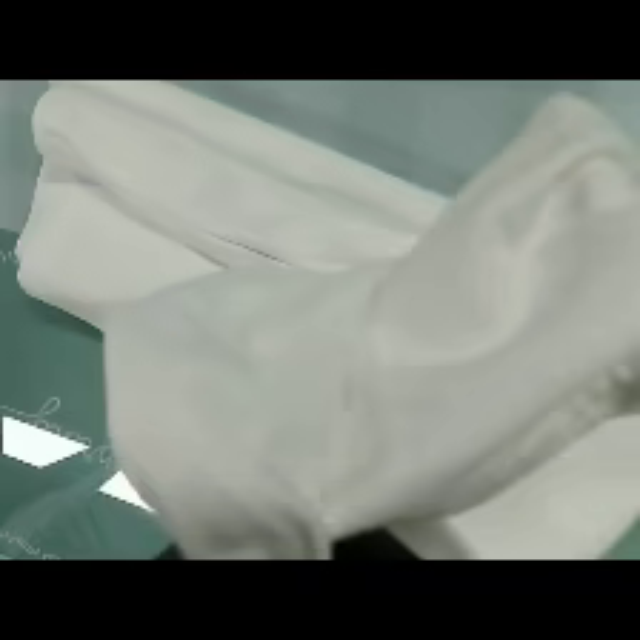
Operator: Depth reading at the spot at pixel <332, 135> (m)? No need to be exact.
Robot: 0.35 m.
Operator: Estimate how far from the lens the spot at pixel <275, 101> is. Use m. No need to be exact.
Robot: 0.36 m.
Operator: From the camera, how far is the spot at pixel <298, 110> (m)? No need to be exact.
Robot: 0.35 m.
Operator: how far is the spot at pixel <332, 135> from the spot at pixel <275, 101> in real life
Use m. No need to be exact.
Robot: 0.04 m.
